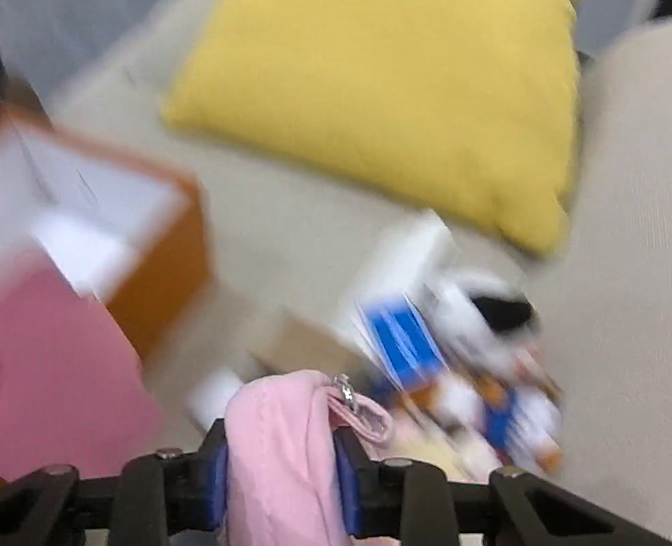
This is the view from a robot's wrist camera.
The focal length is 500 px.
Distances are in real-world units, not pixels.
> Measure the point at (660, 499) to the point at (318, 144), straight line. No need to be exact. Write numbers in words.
Forty-four centimetres
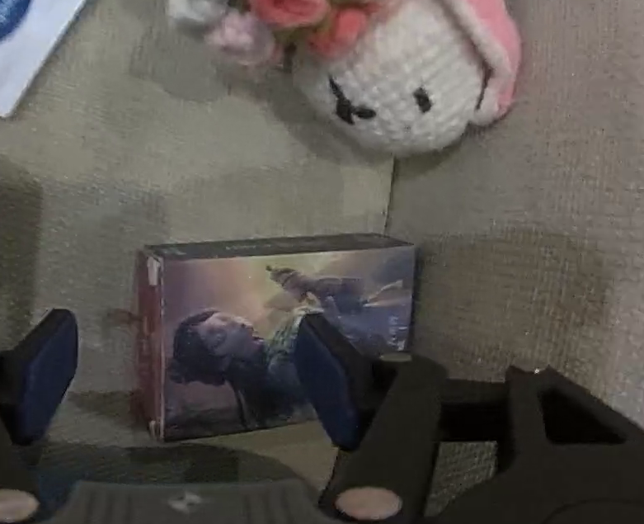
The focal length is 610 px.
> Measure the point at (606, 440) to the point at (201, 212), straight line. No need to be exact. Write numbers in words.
Sixteen centimetres
